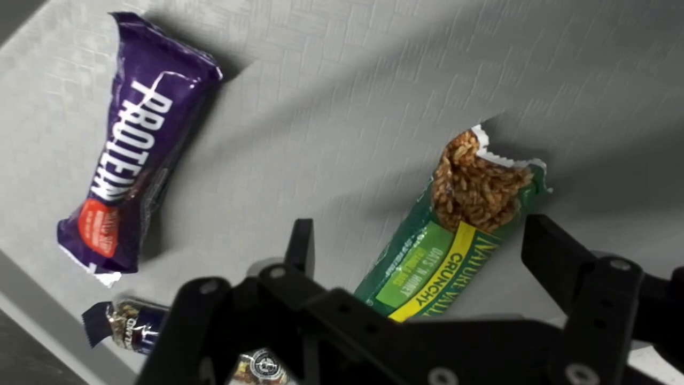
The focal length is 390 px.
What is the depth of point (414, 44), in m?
0.162
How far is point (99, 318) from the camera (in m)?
0.244
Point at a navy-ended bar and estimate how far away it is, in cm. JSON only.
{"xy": [140, 323], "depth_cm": 24.2}
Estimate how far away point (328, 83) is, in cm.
17.4
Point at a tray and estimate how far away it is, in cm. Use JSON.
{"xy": [300, 160], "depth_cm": 19.3}
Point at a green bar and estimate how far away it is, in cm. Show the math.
Position in the image: (427, 256)
Endpoints: (413, 206), (491, 255)
Span in the image = sqrt((491 - 413)^2 + (255 - 206)^2) = 92 px
Actual span: about 4.1 cm
Distance = focal length * actual span / span in the image = 390 * 4.1 / 92 = 17.4 cm
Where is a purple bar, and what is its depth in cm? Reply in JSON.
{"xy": [139, 139], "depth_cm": 17.1}
